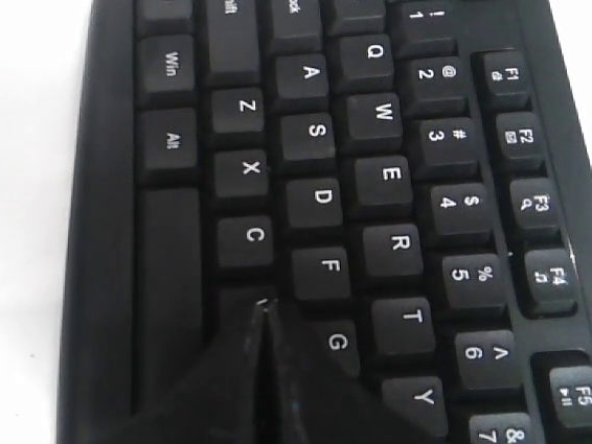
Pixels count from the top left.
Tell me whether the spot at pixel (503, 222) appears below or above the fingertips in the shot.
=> above
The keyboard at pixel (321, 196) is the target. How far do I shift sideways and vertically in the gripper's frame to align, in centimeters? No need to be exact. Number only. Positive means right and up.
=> 2, 3
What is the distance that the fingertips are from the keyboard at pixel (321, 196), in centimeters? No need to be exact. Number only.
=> 5
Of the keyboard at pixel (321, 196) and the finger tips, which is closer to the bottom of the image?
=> the finger tips
